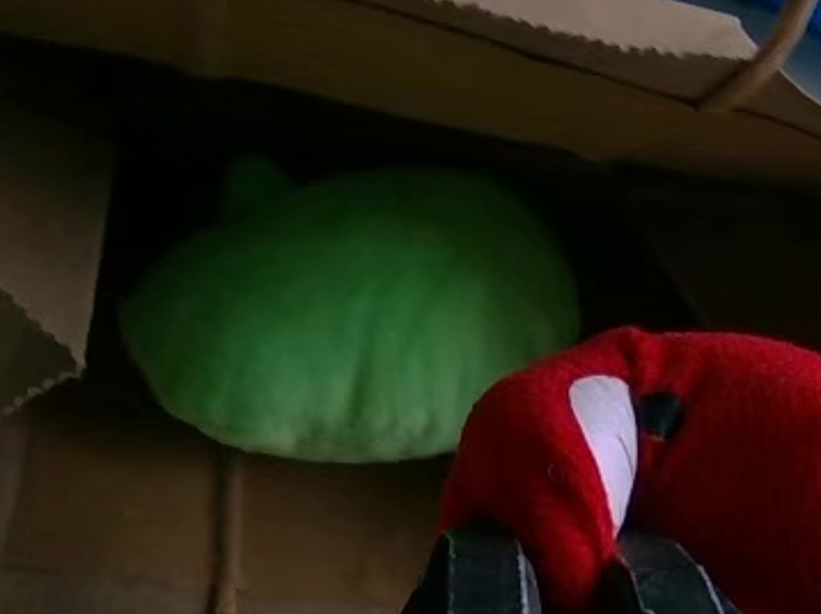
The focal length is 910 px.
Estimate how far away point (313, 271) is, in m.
0.178
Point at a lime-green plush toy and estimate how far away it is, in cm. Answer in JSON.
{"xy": [335, 326], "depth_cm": 17.5}
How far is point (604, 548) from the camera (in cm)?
8.2
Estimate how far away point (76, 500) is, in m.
0.172
